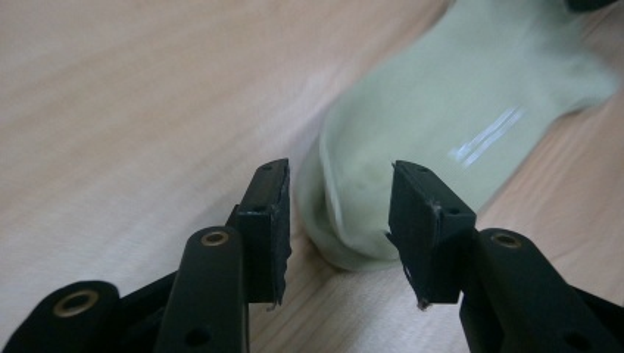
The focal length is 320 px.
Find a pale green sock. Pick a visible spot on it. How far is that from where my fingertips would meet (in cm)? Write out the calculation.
Where the fingertips would meet: at (339, 198), depth ≈ 11.4 cm
Pale green sock: at (454, 109), depth ≈ 16.0 cm
Ahead = object depth - fingertip depth = 16.0 - 11.4 = 4.6 cm
Right of the fingertips ≈ 6.1 cm
Down from the fingertips ≈ -4.1 cm
Total distance = √(ahead² + right² + down²) = √(4.6² + 6.1² + (-4.1)²) = 8.7 cm
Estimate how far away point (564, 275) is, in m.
0.135
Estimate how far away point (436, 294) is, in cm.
7.7
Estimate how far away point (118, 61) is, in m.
0.156
